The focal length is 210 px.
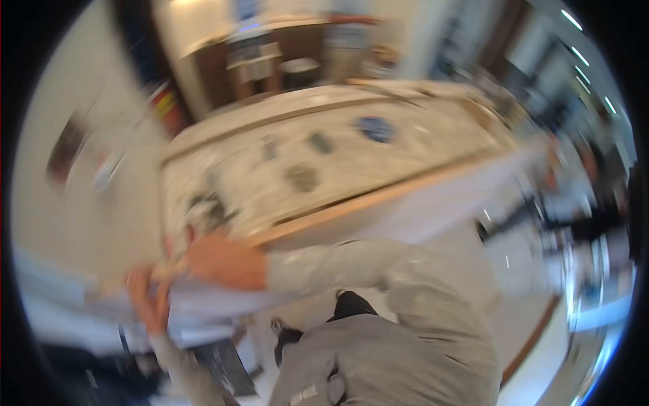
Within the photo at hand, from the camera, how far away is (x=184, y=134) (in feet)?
2.51

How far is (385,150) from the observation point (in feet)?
2.72

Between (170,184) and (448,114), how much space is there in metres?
1.48

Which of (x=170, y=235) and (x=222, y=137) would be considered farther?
(x=222, y=137)

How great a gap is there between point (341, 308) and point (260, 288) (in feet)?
2.62

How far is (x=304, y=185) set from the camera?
0.73 m

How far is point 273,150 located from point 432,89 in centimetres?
104.0

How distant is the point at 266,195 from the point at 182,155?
46.3 cm

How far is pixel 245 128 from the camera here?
31.20 inches

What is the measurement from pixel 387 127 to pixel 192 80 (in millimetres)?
1747

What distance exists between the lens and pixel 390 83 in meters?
0.97

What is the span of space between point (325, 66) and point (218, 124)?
128.4cm

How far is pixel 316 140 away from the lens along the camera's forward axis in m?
0.80

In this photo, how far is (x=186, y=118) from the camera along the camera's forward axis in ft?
4.58

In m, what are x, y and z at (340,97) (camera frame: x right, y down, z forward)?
(0.060, -0.560, 0.886)

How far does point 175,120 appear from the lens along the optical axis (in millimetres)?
1205

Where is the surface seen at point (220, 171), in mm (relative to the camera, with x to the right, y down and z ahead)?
(-415, -161, 714)

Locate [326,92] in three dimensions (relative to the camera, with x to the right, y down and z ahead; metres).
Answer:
(-0.005, -0.587, 0.885)

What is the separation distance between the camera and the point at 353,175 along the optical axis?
0.76 m
